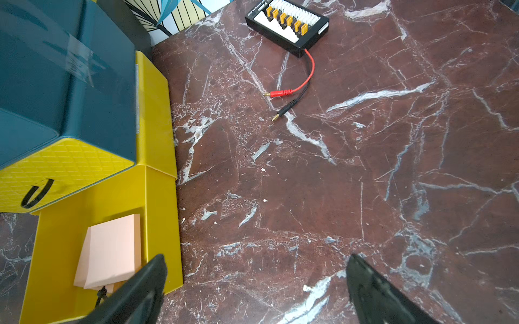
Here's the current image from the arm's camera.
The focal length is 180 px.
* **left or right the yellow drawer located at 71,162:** Left
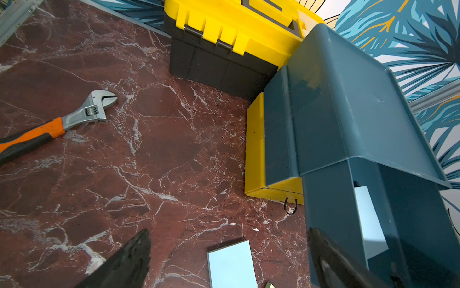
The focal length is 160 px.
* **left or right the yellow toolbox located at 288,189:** Right
